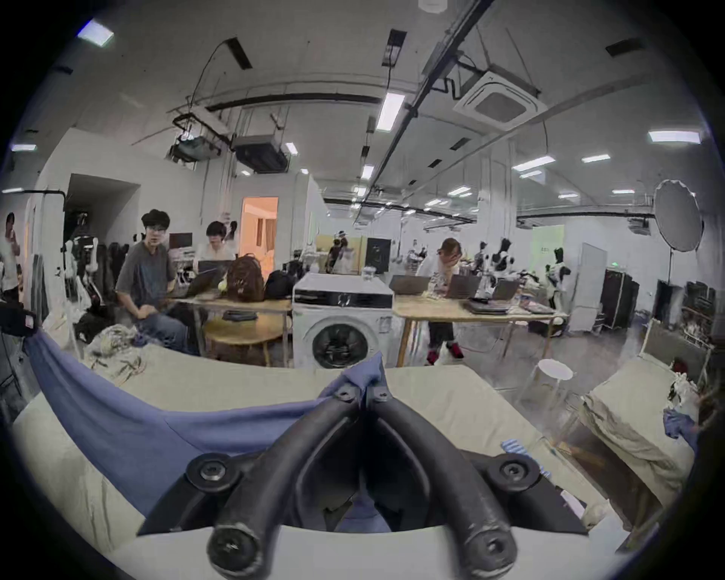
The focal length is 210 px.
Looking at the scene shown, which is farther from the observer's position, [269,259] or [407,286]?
[269,259]

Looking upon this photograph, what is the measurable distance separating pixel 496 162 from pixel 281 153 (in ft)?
20.05

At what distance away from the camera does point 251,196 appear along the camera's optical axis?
16.941ft

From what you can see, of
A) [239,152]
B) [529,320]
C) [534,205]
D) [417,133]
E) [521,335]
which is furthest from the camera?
[534,205]

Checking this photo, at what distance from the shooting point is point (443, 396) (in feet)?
2.35

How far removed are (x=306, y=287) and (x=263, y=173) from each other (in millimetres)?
5653

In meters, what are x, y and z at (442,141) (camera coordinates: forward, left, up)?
(5.795, -2.707, 5.017)

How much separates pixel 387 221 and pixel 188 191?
6.63 m

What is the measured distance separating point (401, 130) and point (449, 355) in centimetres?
413.6

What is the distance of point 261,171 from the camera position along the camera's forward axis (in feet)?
16.27

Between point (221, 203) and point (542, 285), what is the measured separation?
7.58 m

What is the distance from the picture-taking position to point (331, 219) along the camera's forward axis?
773.7cm

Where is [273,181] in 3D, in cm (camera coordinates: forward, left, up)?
(517.2, 247.5, 301.7)

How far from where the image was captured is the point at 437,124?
4819 mm

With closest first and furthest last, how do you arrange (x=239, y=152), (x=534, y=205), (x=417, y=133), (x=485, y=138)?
1. (x=239, y=152)
2. (x=485, y=138)
3. (x=417, y=133)
4. (x=534, y=205)

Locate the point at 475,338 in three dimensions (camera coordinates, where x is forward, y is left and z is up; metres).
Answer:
(2.675, -1.578, -0.678)

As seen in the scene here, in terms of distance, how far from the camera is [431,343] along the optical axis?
1.95 m

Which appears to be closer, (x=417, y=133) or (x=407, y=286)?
(x=407, y=286)

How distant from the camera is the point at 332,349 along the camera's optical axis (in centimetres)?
127.9

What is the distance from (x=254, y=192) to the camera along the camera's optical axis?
5.15 metres

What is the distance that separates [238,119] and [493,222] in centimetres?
751.0

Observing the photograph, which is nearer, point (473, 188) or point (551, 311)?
point (551, 311)

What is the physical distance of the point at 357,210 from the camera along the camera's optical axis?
25.932ft
